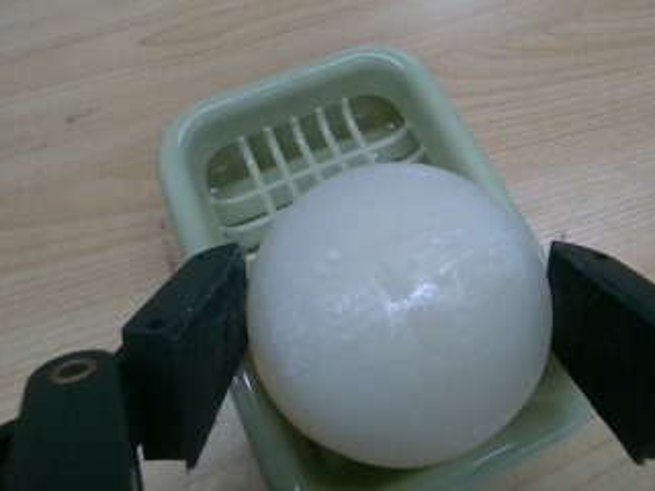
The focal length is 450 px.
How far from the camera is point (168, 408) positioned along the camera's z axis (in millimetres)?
68

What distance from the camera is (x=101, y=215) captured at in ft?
0.511

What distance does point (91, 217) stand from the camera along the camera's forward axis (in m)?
0.156

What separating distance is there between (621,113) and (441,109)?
85 mm

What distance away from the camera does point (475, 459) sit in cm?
9.6

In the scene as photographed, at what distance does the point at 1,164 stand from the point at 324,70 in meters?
0.122

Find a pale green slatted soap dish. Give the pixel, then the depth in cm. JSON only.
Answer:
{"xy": [185, 144], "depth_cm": 12.7}

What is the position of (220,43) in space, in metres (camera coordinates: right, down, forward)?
(-0.043, -0.080, 0.179)

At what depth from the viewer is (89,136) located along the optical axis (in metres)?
0.167

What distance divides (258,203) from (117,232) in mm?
51

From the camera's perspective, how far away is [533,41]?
0.571 feet

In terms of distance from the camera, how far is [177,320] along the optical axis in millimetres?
68

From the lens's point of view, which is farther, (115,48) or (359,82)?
(115,48)

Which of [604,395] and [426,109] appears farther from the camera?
[426,109]

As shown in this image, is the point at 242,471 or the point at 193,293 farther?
the point at 242,471

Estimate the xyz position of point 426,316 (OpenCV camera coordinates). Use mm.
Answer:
(15, 11, 68)

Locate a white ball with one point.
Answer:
(398,297)

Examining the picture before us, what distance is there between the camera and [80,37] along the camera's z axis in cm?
18.2
